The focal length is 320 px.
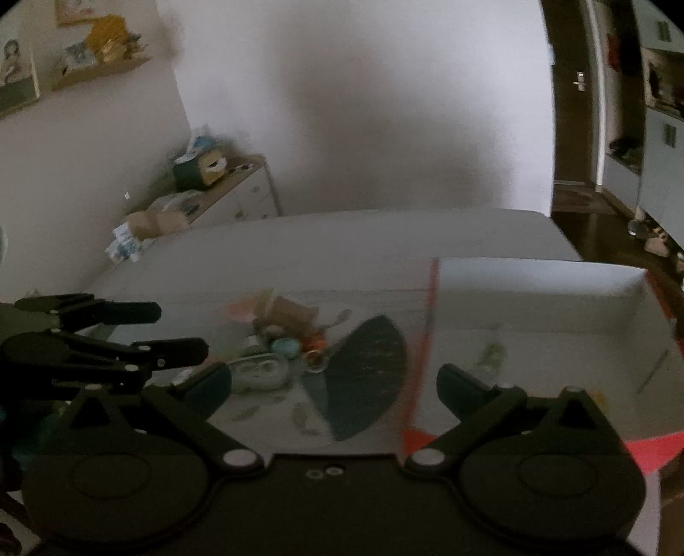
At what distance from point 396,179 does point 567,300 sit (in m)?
1.095

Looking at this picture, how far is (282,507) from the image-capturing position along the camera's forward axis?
4.3cm

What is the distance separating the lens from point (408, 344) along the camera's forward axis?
1.277 ft

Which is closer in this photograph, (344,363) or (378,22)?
(344,363)

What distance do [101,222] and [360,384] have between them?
101.2 cm

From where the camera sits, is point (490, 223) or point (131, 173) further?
point (131, 173)

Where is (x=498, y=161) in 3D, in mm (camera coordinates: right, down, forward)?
(668, -543, 1112)

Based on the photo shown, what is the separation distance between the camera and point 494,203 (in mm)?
1232

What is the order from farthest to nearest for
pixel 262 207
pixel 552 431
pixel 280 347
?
pixel 262 207 > pixel 280 347 > pixel 552 431

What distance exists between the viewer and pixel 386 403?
0.330 meters

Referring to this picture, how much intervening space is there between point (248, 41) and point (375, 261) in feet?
3.850

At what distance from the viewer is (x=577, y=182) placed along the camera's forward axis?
2.258 m

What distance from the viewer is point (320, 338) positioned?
1.355ft

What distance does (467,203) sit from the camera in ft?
4.169

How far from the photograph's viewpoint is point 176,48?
1.020m

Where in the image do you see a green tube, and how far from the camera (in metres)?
(491, 355), 0.322 metres

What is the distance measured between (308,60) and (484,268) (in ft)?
3.837

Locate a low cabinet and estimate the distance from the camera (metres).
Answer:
(239,192), 1.161 metres

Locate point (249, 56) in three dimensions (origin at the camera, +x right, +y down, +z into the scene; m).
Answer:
(-0.367, -0.995, 1.035)
